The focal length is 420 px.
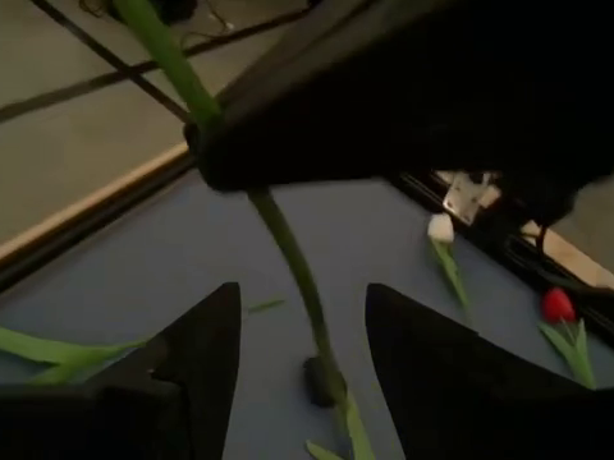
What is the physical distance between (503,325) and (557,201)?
17.4 cm

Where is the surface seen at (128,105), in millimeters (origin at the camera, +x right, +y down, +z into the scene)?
(-802, -561, 1798)

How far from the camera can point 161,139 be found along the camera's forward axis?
1751mm

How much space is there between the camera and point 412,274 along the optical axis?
0.549 metres

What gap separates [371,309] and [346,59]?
60mm

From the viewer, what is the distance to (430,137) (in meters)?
0.086

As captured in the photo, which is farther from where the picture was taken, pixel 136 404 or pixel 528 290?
pixel 528 290

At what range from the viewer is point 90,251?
0.383m

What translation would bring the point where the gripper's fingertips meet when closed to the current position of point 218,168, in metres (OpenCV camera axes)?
(-0.018, -0.032, -0.031)

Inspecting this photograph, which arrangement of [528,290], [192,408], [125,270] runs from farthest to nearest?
[528,290], [125,270], [192,408]

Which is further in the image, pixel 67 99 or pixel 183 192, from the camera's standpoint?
pixel 67 99

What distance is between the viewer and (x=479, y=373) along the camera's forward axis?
64mm

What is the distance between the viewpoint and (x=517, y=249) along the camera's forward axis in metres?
0.652

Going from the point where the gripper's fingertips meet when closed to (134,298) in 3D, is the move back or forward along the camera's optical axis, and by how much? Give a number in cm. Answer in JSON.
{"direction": "forward", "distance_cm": 26.3}

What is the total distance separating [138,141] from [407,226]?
1426 millimetres

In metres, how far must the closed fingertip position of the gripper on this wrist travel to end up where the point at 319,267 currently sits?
0.381

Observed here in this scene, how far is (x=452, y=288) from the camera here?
0.565 m

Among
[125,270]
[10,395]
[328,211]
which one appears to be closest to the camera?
[10,395]

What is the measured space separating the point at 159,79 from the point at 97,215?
184.4 cm

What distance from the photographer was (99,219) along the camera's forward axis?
1.302 feet

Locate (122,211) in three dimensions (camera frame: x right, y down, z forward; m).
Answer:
(-0.195, -0.020, 0.422)

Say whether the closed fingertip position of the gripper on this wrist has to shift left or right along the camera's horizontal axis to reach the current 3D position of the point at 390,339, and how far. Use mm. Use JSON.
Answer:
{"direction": "right", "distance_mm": 18}

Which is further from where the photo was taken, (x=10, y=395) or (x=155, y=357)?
(x=155, y=357)

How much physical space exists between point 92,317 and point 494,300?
1.643 ft

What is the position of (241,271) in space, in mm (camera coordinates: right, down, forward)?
(-71, 45, 441)

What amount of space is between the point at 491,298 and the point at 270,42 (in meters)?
2.521

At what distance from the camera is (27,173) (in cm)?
137.9
